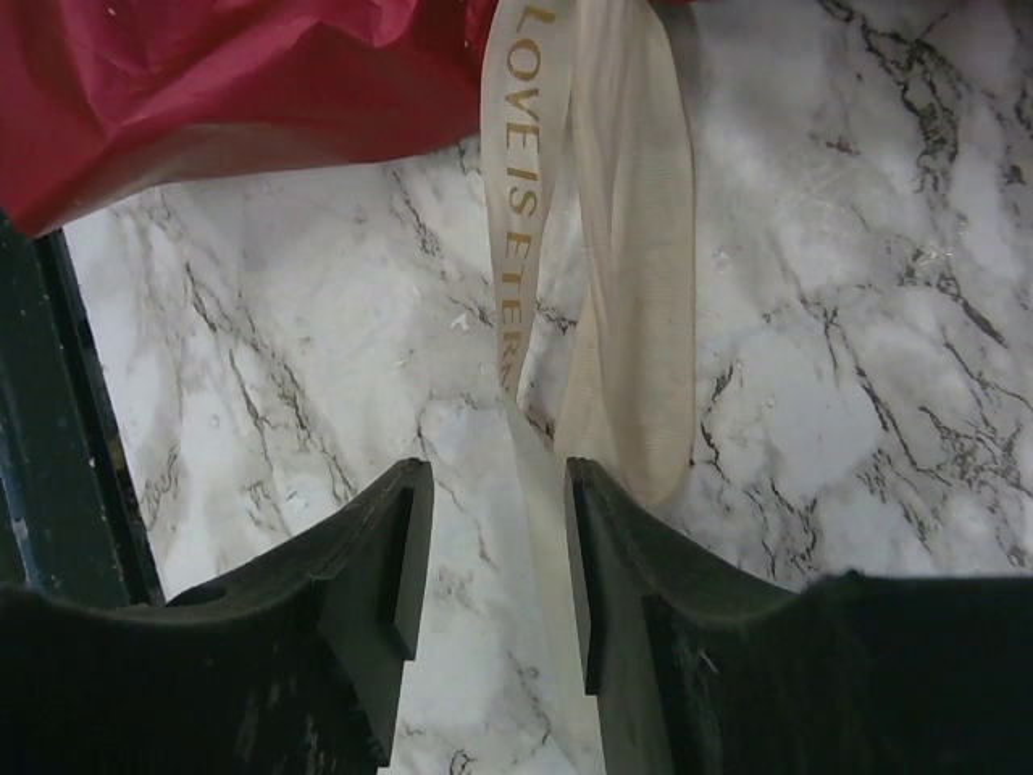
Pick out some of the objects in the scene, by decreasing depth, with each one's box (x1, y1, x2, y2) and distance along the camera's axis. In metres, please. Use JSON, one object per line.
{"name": "red wrapping paper", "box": [0, 0, 497, 234], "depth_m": 0.149}
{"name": "cream ribbon", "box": [481, 0, 696, 775], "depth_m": 0.145}

